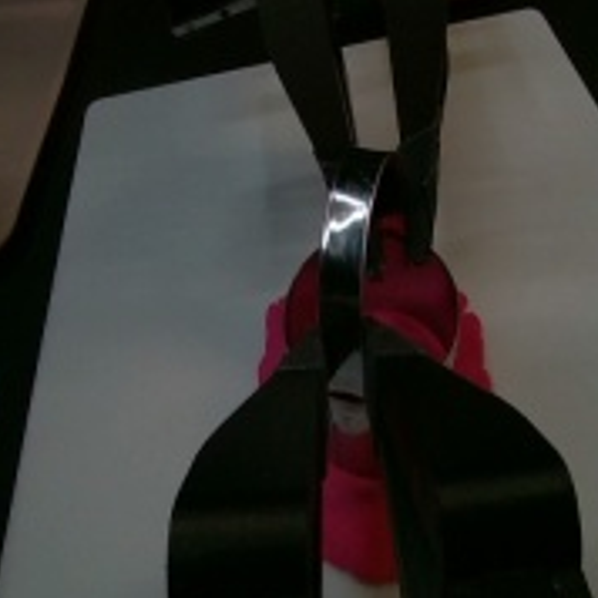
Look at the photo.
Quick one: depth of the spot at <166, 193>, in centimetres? I'd estimate 27.0cm.
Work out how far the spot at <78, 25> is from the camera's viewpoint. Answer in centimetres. Around 35.8cm.
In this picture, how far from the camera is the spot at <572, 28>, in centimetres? I'd estimate 29.6cm.
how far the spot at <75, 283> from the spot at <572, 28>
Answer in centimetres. 29.4cm or so.
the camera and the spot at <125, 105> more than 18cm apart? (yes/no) yes
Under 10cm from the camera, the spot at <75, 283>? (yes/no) no
